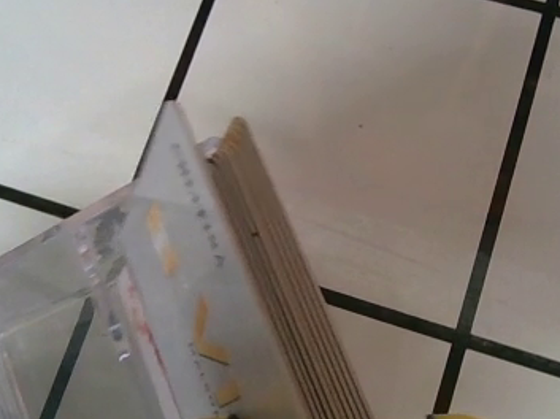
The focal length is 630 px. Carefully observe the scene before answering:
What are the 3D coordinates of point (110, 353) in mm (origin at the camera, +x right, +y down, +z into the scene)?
(-46, 39, 174)

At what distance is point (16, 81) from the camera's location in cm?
19.8

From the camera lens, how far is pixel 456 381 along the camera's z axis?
16.1 centimetres

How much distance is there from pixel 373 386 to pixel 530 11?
117 mm

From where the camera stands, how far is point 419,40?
184mm

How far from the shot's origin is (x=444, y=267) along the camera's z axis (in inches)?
6.62

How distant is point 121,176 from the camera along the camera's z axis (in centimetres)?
18.6

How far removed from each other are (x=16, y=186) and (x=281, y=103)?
82 mm

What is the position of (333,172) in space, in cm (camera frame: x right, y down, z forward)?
(1.5, -1.1, 17.8)

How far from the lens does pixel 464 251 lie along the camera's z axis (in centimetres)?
16.8

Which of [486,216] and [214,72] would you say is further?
[214,72]

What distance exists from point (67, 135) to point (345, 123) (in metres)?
0.08

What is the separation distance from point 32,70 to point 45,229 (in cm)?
5.1

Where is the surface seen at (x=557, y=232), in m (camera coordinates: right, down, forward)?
(0.076, 0.006, 0.166)

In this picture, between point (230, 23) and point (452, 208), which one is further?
point (230, 23)

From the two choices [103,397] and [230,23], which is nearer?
[103,397]

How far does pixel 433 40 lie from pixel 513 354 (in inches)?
3.63

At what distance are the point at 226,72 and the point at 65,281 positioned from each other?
7.6 cm

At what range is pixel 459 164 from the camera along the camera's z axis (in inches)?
6.85

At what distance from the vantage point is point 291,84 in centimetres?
18.6

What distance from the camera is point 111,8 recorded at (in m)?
0.20
